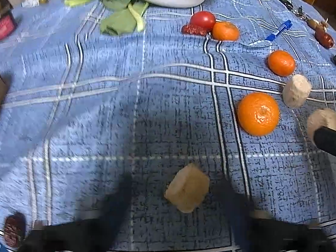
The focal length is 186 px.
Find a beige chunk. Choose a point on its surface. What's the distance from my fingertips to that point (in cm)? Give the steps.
Where the fingertips would meet: at (175, 177), depth: about 13.1 cm
Beige chunk: at (188, 192), depth: about 10.4 cm
Forward = object depth - fingertip depth = 10.4 - 13.1 = -2.7 cm
Right of the fingertips: about 0.7 cm
Down from the fingertips: about 0.2 cm
Straight-line distance = sqrt(forward^2 + right^2 + down^2) = sqrt((-2.7)^2 + 0.7^2 + 0.2^2) = 2.8 cm
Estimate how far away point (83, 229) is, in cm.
6.6
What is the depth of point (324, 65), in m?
0.211
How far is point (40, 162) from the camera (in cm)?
11.3
